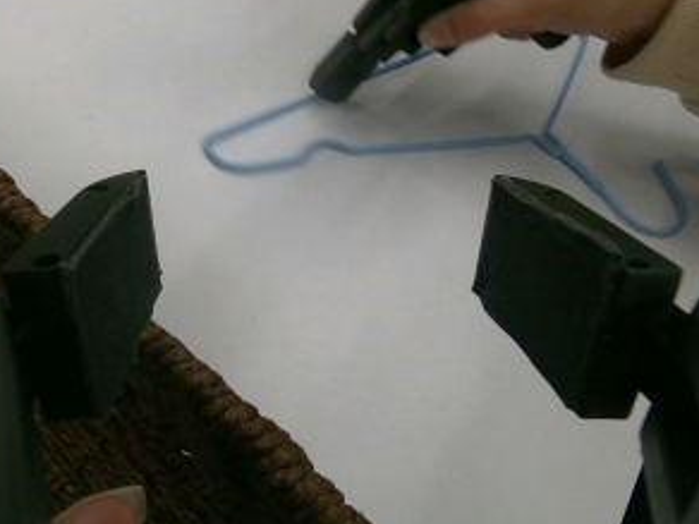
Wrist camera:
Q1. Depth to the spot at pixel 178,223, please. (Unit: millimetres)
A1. Around 263 millimeters.

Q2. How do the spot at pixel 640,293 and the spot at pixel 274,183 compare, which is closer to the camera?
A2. the spot at pixel 640,293

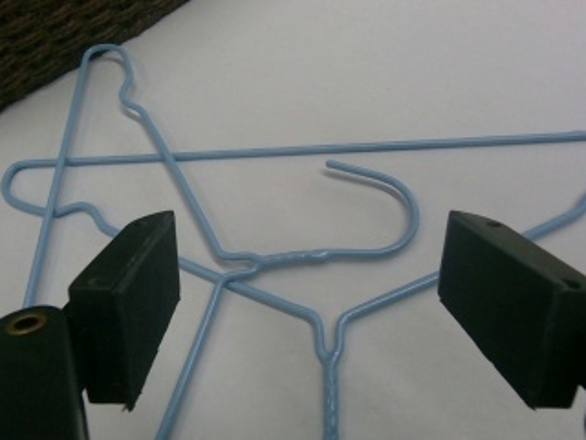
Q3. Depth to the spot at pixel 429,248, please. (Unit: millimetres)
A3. Around 196 millimeters.

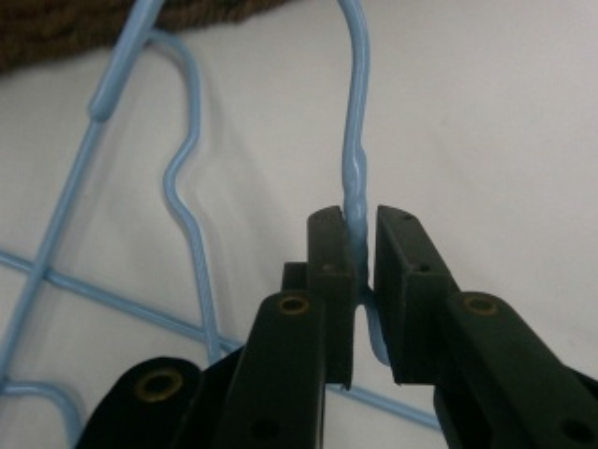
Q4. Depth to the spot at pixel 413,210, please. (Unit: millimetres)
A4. Around 173 millimeters.

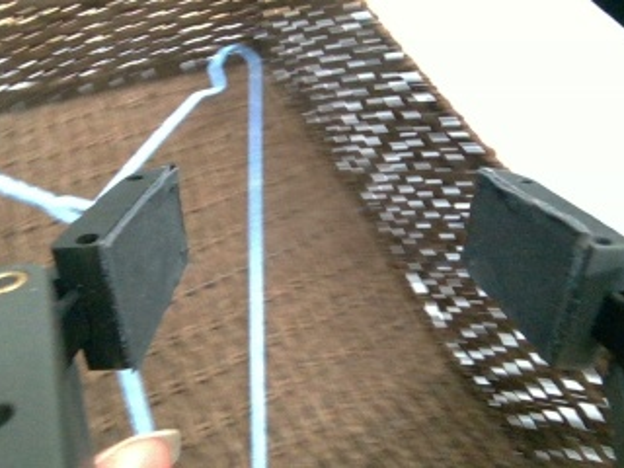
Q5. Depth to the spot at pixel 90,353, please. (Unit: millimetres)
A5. Around 79 millimeters.

